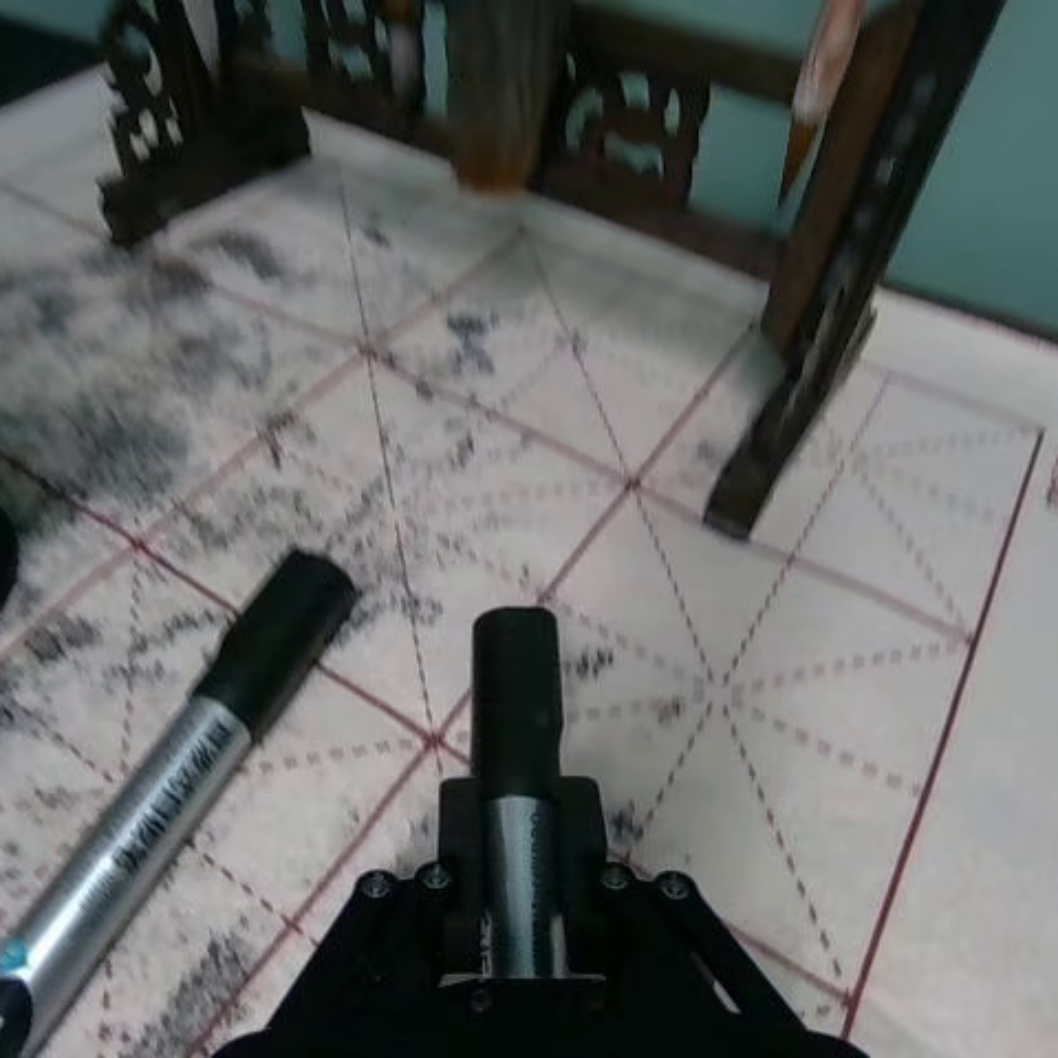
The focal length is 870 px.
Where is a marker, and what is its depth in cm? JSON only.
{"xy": [14, 1003], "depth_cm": 15.4}
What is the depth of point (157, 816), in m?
0.178
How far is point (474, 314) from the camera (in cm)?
31.7
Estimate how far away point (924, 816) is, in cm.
19.6
